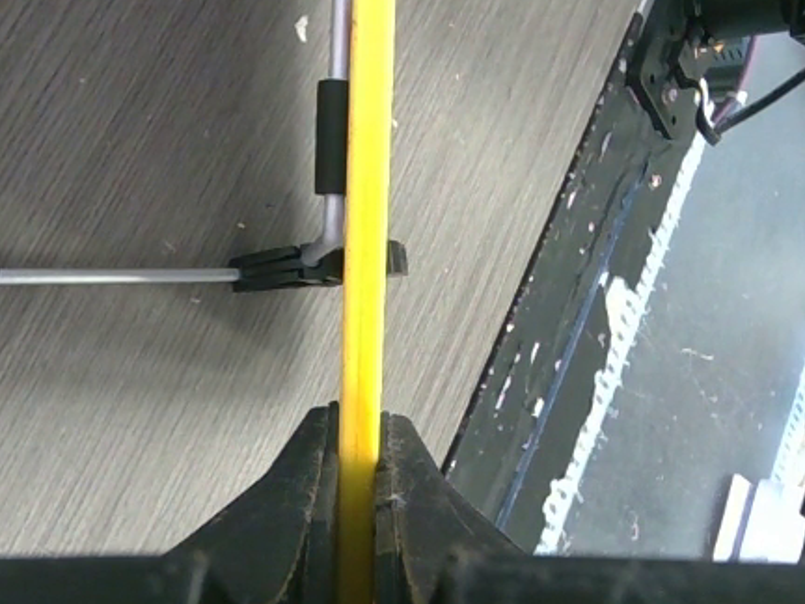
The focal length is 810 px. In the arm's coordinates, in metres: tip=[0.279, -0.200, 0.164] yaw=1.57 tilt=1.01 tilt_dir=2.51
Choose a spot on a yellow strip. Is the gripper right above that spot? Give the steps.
Yellow strip: at (351, 424)
Going straight down, the gripper lands at: (34, 344)
Gap right in the image ≈ -0.022 m (measured parallel to the ground, though from here the point appears right of the landing spot)
Gap up in the image ≈ 0.008 m (measured parallel to the ground, though from here the point appears below the landing spot)
Image right, in the arm's axes = (cos(yaw), sin(yaw)) = (cos(1.57), sin(1.57)) = (0.001, 1.000)
Image up, in the arm's axes = (-sin(yaw), cos(yaw)) = (-1.000, 0.001)
Move = gap right × image right + gap up × image up = -0.022 × (0.001, 1.000) + 0.008 × (-1.000, 0.001) = (-0.008, -0.022) m
Target = tip + move = (0.279, -0.200) + (-0.008, -0.022) = (0.271, -0.222) m
Distance to move = √((-0.008)² + (-0.022)²) = 0.023 m
Lined up (within 0.02 m)? 0.023 ≥ 0.02, so no
